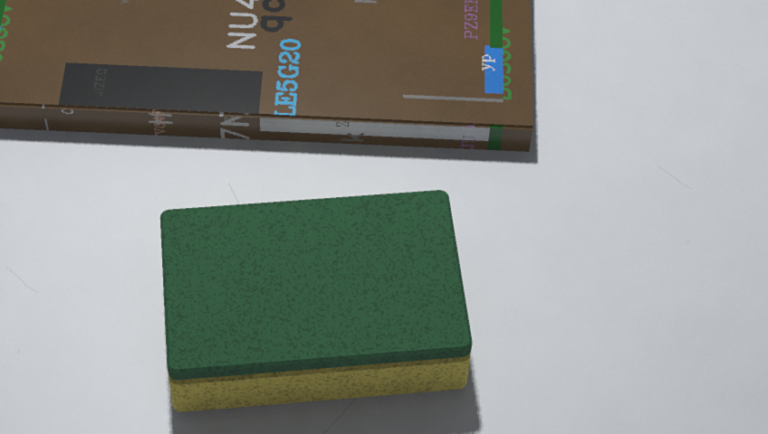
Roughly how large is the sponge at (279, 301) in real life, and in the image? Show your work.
Actual size ≈ 9.4 cm
Edges: (165, 311), (463, 287)
Size in pixels = √((463 - 165)² + (311 - 287)²) = 299 px
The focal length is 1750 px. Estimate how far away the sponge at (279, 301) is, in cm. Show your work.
Depth = focal length · actual size / size in pixels = 1750 · 9.4 / 299 = 55.0 cm
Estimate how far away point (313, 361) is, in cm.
53.9
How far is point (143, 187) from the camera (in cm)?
60.7
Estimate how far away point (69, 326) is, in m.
0.575
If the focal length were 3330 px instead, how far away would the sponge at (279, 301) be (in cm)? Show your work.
Depth = focal length · actual size / size in pixels = 3330 · 9.4 / 299 = 104.7 cm
